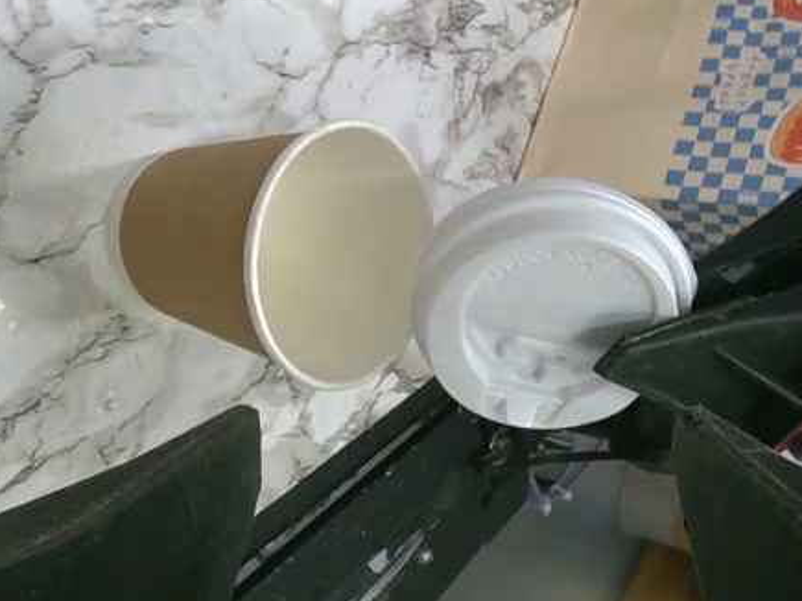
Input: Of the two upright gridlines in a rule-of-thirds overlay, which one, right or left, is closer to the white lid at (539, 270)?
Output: Right
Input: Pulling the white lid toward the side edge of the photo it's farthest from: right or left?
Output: Left
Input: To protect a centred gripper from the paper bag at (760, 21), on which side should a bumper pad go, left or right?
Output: Right
